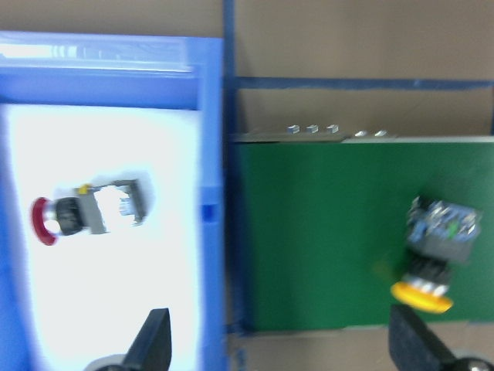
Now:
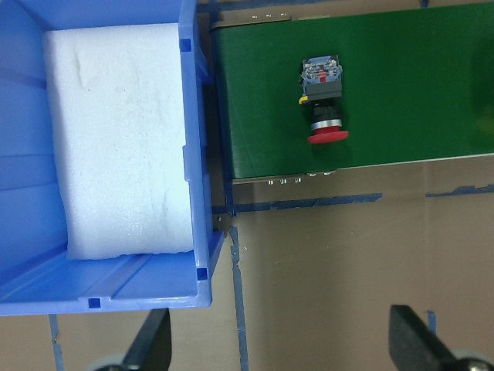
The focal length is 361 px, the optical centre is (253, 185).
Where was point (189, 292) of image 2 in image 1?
out of view
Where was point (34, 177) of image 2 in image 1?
out of view
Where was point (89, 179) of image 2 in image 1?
[55, 299]
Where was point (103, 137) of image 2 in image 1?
[76, 250]
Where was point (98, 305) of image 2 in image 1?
out of view
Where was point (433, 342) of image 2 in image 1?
on the gripper
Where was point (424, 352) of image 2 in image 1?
on the gripper
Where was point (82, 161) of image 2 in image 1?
[47, 277]
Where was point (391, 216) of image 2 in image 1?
hidden
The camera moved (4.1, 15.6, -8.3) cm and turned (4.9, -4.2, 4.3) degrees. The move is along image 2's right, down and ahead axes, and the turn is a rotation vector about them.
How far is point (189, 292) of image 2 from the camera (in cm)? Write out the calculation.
In image 1: out of view, so can't triangulate
Depth by eye ~ 33.3 cm
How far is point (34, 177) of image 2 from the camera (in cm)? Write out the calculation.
In image 1: out of view, so can't triangulate
Depth by eye ~ 39.4 cm
